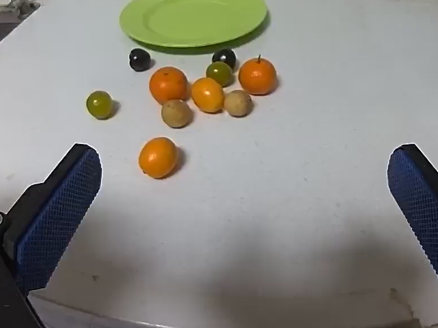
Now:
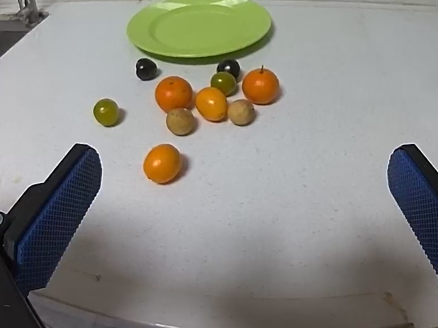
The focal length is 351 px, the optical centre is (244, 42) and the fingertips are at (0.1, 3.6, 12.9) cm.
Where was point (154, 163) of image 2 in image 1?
[150, 157]
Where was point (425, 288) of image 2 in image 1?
[428, 286]
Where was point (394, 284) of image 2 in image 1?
[398, 280]
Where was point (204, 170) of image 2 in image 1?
[202, 164]
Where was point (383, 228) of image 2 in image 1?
[386, 223]
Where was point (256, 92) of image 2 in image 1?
[253, 83]
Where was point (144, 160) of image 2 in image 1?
[140, 154]
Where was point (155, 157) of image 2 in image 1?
[150, 151]
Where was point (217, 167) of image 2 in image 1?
[214, 161]
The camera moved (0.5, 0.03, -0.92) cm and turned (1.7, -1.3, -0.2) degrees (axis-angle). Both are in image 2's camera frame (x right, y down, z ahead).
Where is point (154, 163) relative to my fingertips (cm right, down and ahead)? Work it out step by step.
In image 1: (150, 157)
Lens distortion: too large to triangulate
Depth by eye: about 26.5 cm
Right of the camera: about -7.2 cm
Down from the camera: about 9.8 cm
Offset = (right, down, depth) - fingertips = (-7.2, 9.8, 26.5) - (0.1, 3.6, 12.9) = (-7.3, 6.2, 13.6) cm
Would the fingertips close on that exact spot? no
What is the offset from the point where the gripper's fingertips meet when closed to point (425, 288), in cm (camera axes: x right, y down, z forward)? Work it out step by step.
In image 1: (428, 286)
Lens distortion: too large to triangulate
Depth by eye: about 17.3 cm
Right of the camera: about 12.5 cm
Down from the camera: about 17.1 cm
Offset = (right, down, depth) - fingertips = (12.5, 17.1, 17.3) - (0.1, 3.6, 12.9) = (12.4, 13.5, 4.4) cm
Would the fingertips close on that exact spot? no
